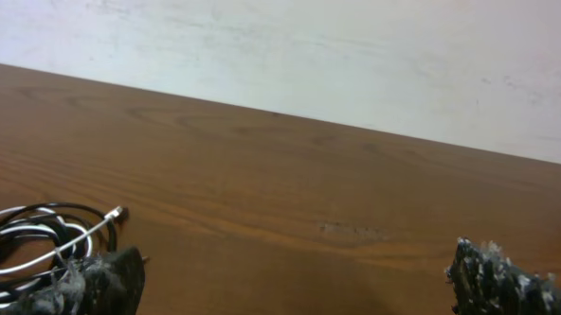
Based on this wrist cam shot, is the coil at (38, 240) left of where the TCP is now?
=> Yes
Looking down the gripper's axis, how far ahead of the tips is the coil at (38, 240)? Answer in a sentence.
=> The remaining forward travel before the fingers are even with the coil at (38, 240) is 0.157m.
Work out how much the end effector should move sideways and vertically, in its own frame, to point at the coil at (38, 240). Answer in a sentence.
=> The sideways and vertical offset from the gripper's axis to the coil at (38, 240) is 0.237m to the left and 0.108m down.
